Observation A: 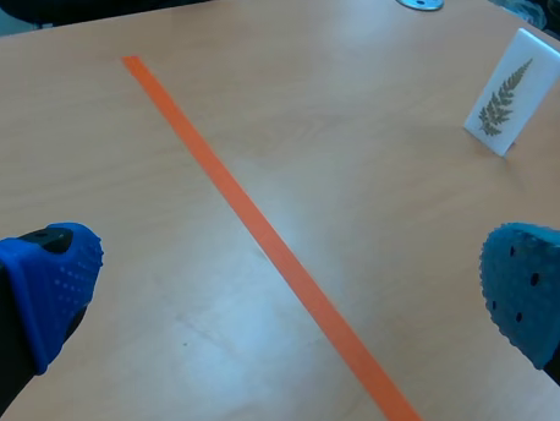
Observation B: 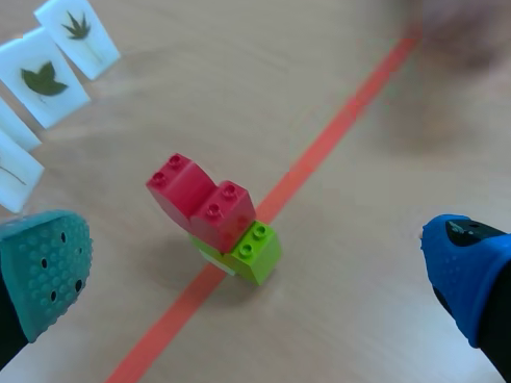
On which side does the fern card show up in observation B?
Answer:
left
